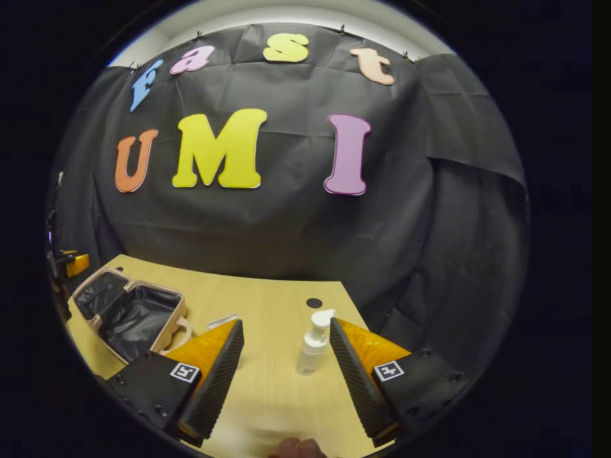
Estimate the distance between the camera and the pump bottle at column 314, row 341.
Roughly 0.319m.
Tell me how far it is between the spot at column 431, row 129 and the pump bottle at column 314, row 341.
Roughly 0.986m.
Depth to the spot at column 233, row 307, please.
Roughly 0.578m.
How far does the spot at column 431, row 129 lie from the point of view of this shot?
Roughly 0.700m.
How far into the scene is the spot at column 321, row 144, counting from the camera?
Roughly 0.659m.
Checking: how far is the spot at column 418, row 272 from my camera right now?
Roughly 0.861m.
